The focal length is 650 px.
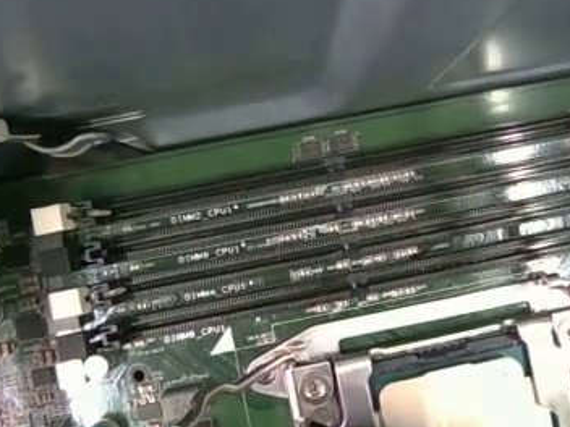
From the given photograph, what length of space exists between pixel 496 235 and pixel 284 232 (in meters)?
0.057

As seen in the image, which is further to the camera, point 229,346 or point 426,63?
point 229,346

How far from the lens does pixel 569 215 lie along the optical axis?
0.169 metres

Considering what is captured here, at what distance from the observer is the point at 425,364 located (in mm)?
164

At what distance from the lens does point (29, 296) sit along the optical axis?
0.558 ft

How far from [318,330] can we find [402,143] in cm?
5.4

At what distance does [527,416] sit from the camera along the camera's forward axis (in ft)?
0.534

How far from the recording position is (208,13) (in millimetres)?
91

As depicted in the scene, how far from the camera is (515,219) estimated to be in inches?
6.66

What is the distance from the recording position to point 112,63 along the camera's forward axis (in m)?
0.107

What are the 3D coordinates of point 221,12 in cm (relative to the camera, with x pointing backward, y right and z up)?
(-9.1, -0.9, 2.8)

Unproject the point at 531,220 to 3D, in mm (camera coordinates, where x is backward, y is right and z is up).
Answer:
(-169, 66, -2)

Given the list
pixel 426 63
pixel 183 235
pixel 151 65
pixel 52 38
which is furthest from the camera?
pixel 183 235

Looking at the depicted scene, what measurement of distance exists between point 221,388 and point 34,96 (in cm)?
8.9

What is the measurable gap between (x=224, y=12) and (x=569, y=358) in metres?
0.130

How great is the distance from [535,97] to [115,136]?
4.38 inches

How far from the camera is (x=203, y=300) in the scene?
16.9cm

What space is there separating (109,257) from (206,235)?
0.025 meters

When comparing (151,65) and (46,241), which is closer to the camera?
(151,65)

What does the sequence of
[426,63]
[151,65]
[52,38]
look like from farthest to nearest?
1. [426,63]
2. [151,65]
3. [52,38]

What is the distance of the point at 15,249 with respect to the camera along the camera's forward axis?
170mm

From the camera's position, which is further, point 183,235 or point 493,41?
point 183,235

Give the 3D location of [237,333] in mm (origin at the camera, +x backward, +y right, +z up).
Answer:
(-170, -12, -32)
